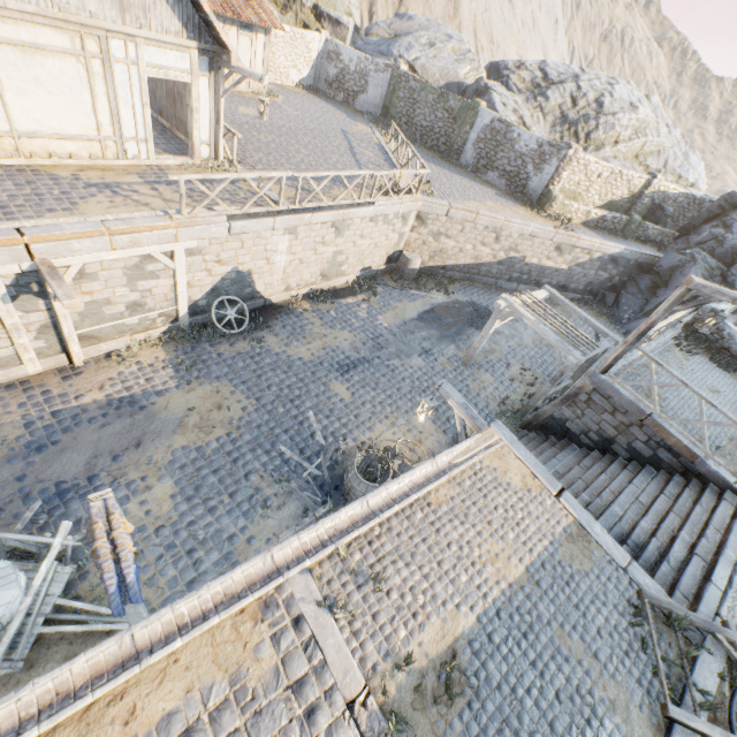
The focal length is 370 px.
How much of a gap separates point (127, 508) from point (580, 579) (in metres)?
8.35

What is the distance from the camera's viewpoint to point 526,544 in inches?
228

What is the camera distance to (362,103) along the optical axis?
25281mm

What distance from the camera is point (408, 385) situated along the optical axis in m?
12.4

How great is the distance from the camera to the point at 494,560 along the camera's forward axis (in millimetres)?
5445

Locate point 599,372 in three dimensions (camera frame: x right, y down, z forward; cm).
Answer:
(624, 11, 996)

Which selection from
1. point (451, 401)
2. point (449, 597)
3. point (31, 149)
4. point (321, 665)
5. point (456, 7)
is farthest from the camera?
point (456, 7)

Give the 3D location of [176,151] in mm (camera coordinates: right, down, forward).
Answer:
(-6362, -7202, 12227)

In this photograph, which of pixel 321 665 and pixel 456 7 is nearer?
pixel 321 665

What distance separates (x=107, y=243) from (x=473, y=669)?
10201 mm

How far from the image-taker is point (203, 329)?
1121 cm

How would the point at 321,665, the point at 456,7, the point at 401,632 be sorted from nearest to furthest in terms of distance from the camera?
1. the point at 321,665
2. the point at 401,632
3. the point at 456,7

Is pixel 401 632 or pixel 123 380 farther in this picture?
pixel 123 380

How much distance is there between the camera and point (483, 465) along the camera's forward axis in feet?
21.8

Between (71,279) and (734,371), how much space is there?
19691 millimetres

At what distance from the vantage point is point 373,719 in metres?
3.81

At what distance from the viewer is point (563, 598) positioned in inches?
210

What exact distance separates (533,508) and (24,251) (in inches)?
420

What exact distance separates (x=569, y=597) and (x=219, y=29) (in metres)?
14.3

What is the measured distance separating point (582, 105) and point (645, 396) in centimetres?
2515

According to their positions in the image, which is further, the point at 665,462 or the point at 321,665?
the point at 665,462

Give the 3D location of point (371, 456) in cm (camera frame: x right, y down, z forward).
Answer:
(7, 214, 895)

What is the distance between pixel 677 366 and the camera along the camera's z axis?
38.4 ft
